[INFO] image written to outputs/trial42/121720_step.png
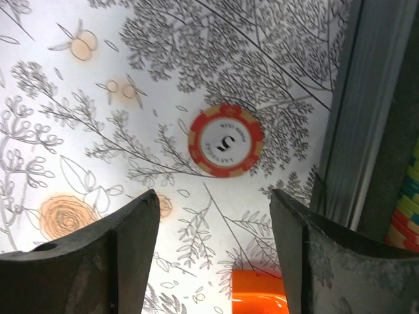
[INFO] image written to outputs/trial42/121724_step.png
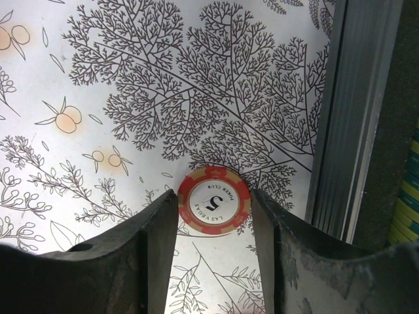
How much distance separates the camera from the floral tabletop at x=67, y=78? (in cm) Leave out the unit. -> 13.8
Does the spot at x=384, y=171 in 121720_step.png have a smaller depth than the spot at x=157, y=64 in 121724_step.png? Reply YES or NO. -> YES
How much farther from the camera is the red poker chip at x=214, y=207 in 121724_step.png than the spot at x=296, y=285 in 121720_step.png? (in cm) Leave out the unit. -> 5.4
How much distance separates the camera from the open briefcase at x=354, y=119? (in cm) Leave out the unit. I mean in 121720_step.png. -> 10.7
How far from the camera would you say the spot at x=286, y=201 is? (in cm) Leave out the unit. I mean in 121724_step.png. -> 15.2
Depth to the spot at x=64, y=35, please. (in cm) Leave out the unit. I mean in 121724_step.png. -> 13.2
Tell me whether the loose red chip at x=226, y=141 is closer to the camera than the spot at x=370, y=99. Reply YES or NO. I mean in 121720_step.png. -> NO
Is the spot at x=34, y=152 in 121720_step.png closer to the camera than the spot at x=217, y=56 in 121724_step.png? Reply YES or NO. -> NO
